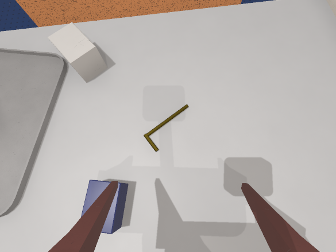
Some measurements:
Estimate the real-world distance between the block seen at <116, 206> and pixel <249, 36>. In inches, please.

They're about 13.1 in apart.

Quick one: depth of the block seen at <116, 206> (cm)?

20.4 cm or so.

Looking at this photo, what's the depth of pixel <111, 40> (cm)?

I'd estimate 32.4 cm.

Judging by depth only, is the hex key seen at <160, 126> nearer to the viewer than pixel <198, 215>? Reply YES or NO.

NO

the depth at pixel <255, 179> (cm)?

Pixel <255, 179> sits about 24.1 cm away.

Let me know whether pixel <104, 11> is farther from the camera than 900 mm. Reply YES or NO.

NO

